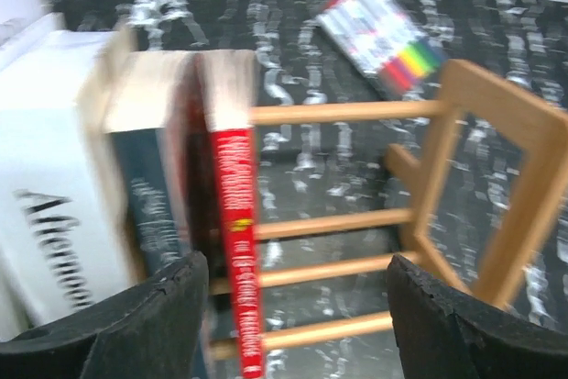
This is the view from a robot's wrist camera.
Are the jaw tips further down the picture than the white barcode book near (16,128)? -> Yes
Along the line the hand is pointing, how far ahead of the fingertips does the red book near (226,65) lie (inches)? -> 5.2 in
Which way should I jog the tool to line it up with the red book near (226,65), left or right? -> Left
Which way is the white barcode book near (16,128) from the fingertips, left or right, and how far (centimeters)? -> Left 8.9 cm
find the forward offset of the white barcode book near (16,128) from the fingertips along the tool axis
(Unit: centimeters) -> 1.8 cm
